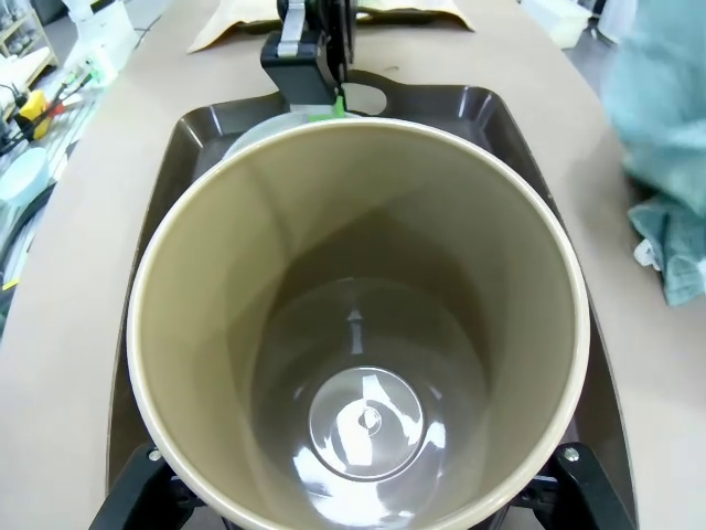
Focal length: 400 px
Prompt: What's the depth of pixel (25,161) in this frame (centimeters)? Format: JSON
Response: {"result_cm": 49.6}

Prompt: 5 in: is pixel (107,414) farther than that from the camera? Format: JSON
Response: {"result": true}

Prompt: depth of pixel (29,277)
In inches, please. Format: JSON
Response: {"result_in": 10.6}

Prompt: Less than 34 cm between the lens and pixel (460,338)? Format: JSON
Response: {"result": true}

